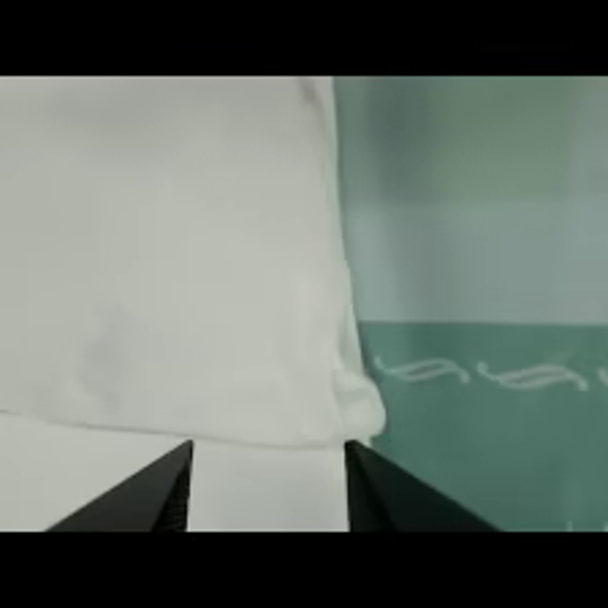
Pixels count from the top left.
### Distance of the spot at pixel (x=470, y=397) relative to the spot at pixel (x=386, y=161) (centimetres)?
9.0 centimetres

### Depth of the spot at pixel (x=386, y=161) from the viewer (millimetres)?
194 millimetres

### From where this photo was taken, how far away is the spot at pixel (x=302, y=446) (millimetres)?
274 millimetres

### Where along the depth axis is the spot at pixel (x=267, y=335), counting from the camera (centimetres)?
25.0 centimetres

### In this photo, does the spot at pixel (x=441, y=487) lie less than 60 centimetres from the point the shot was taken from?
yes

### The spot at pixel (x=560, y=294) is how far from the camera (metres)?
0.193 metres

